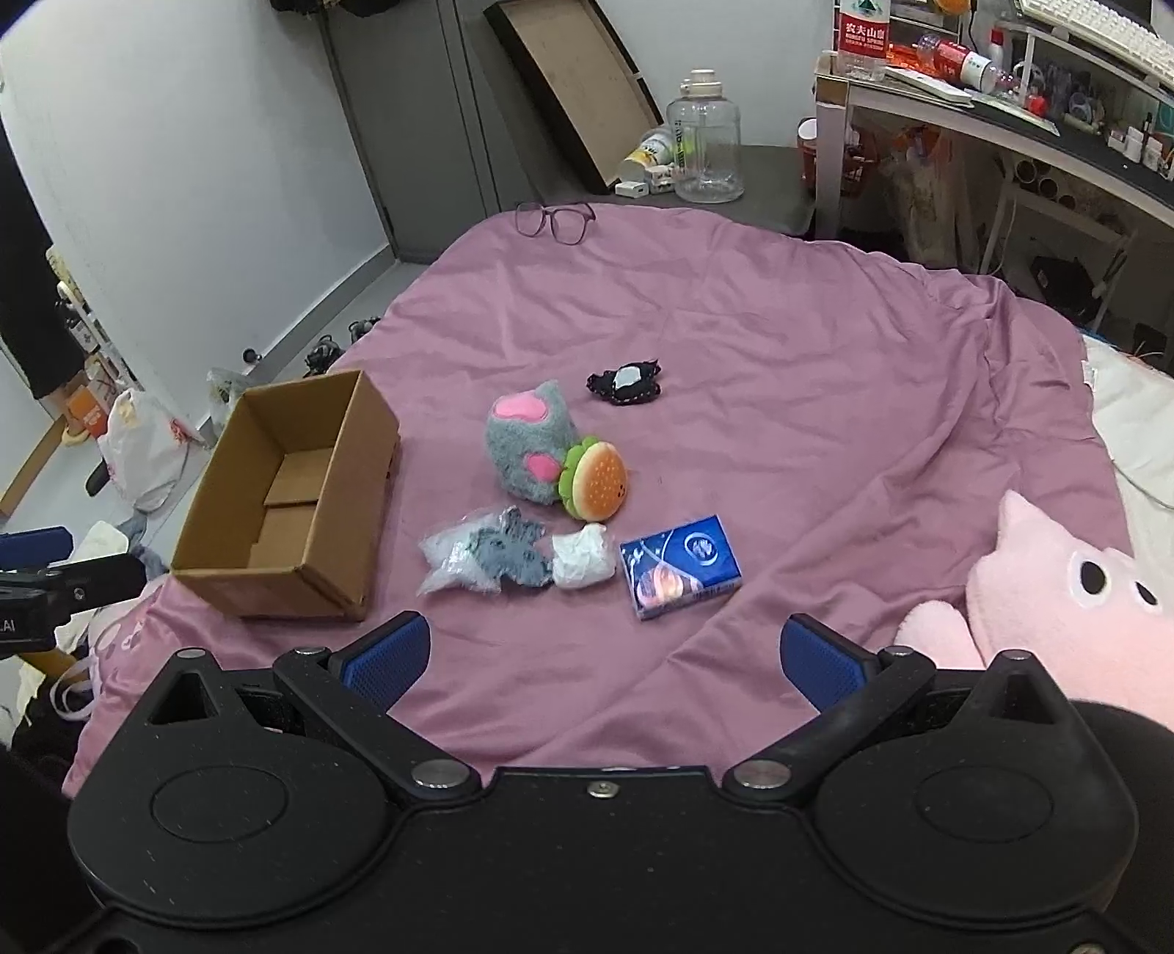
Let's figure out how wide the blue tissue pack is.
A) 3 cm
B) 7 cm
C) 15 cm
B

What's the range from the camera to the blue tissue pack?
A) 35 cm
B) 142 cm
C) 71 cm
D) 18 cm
A

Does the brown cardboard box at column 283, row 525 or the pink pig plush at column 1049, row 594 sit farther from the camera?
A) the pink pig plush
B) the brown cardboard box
B

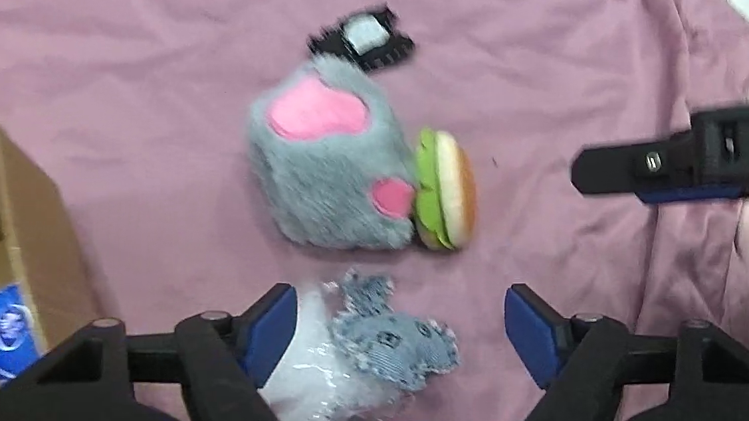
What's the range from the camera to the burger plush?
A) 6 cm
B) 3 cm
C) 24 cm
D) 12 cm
C

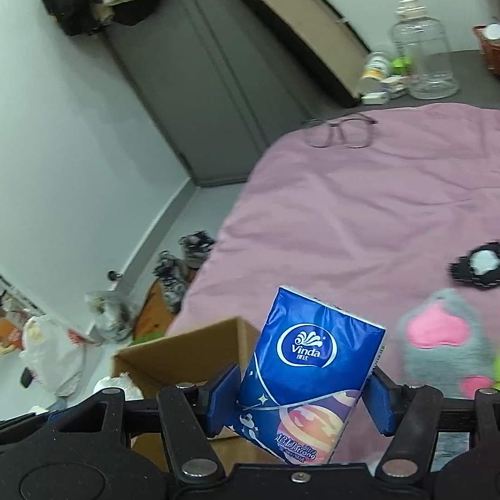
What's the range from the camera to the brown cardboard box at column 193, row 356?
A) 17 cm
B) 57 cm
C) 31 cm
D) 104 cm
C

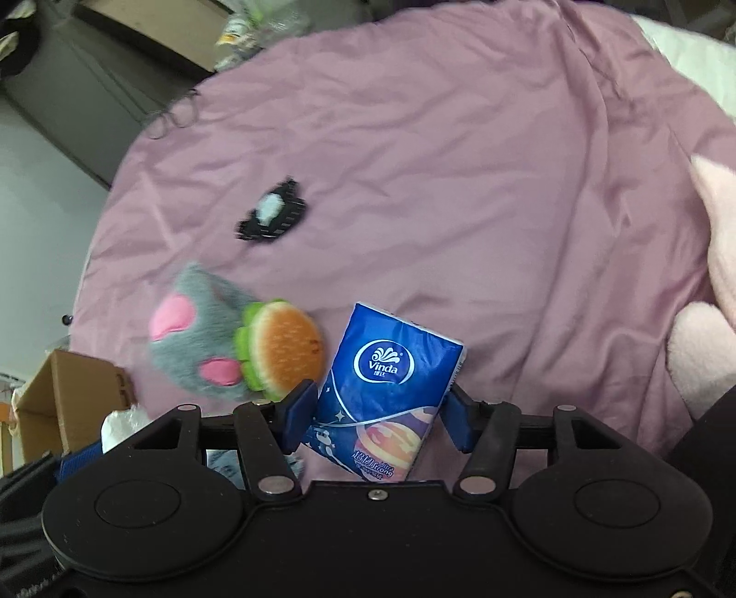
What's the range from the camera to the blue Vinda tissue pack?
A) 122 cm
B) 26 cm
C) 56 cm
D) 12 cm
D

